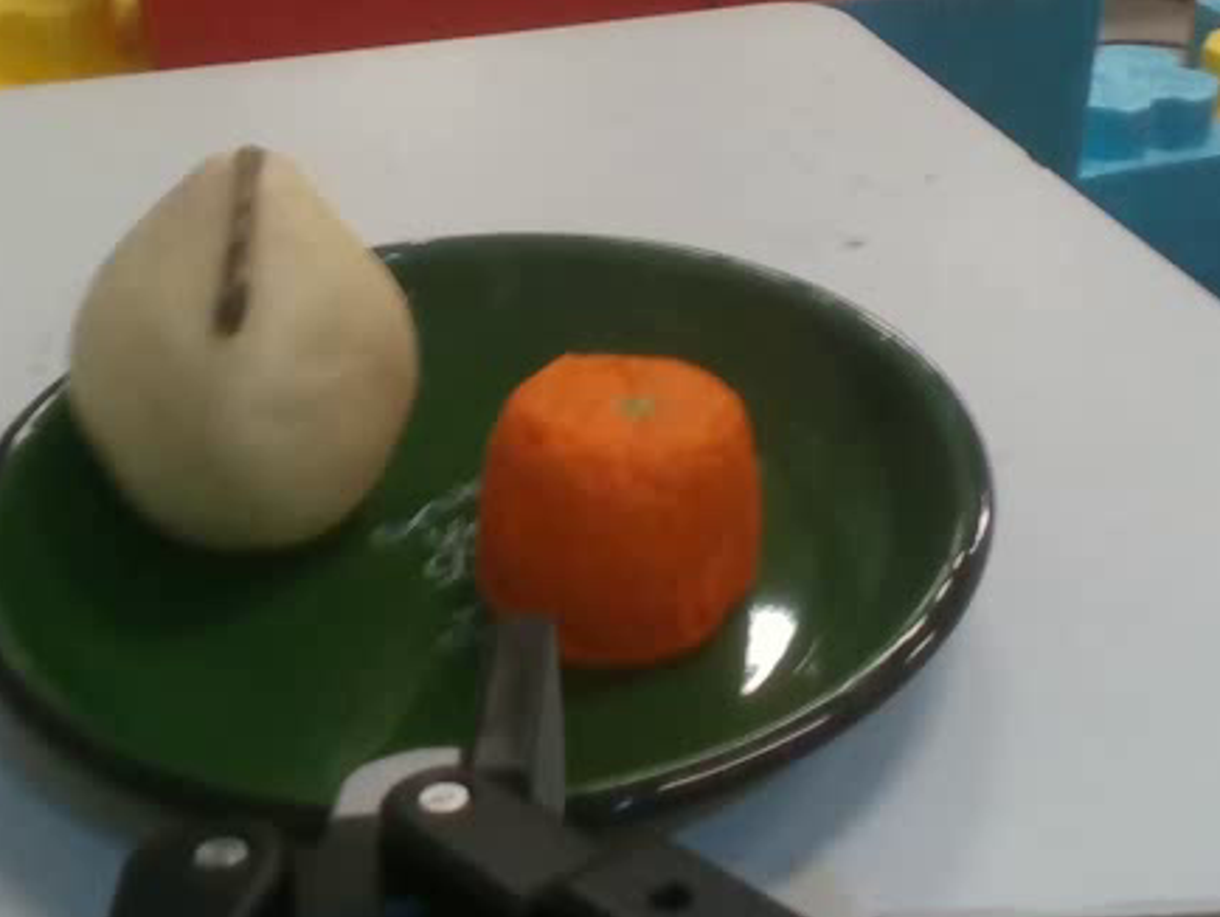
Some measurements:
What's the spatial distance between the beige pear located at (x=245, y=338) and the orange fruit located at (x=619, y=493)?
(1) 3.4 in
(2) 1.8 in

(1) 3.4 in

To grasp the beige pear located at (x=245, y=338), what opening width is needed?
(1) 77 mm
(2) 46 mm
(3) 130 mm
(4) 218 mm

(1) 77 mm

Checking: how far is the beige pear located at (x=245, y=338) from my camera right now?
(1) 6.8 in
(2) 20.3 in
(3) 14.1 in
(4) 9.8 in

(3) 14.1 in

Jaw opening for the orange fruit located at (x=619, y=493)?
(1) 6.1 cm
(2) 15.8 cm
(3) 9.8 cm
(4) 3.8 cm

(1) 6.1 cm

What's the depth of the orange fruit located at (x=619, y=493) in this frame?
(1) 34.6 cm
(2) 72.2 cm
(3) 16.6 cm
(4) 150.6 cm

(1) 34.6 cm

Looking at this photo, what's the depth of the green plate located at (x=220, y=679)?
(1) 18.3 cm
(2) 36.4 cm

(2) 36.4 cm

